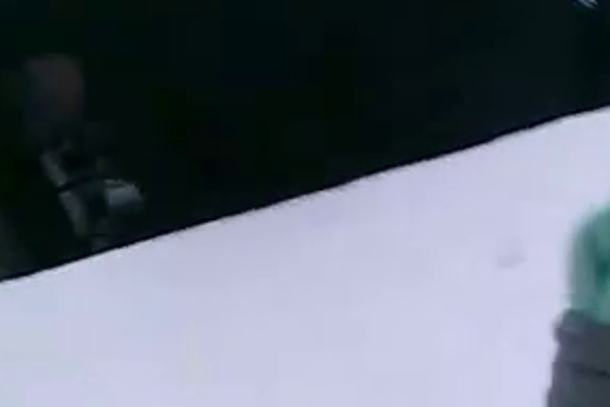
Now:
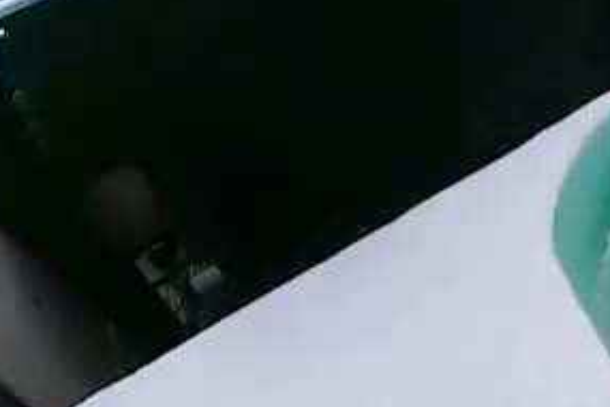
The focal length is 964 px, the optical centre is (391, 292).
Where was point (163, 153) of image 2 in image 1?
[111, 49]
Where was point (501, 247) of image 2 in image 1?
[454, 237]
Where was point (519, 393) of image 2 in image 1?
[445, 391]
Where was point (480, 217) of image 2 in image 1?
[437, 201]
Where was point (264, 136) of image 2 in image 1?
[222, 59]
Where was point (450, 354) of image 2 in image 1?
[380, 334]
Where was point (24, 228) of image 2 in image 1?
out of view
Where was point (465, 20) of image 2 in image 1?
out of view
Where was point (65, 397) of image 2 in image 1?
out of view
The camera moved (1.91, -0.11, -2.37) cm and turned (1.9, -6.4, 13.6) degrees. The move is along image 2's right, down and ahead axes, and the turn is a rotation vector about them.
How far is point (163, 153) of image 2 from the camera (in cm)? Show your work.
Match in image 1: (111, 49)
Lens distortion: small
Without the rotation = (111, 49) rotated by (-1.9, 6.4, -13.6) degrees = (182, 146)
Disparity in x = 182 - 163 = 19 px
Pixels from centre = 182 - 391 = -209 px
Depth = (focal length * move right - pixels from centre * move ahead) / disparity = (964 * 1.91 - (-209) * (-2.37)) / 19 = (1841.24 - 495.33) / 19 = 1345.91 / 19 = 70.8 cm
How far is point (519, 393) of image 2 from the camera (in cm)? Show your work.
Match in image 1: (445, 391)
Lens distortion: small
Without the rotation = (445, 391) rotated by (-1.9, 6.4, -13.6) degrees = (580, 396)
Disparity in x = 580 - 519 = 61 px
Pixels from centre = 580 - 391 = 189 px
Depth = (focal length * move right - pixels from centre * move ahead) / disparity = (964 * 1.91 - 189 * (-2.37)) / 61 = (1841.24 - (-447.93)) / 61 = 2289.17 / 61 = 37.5 cm
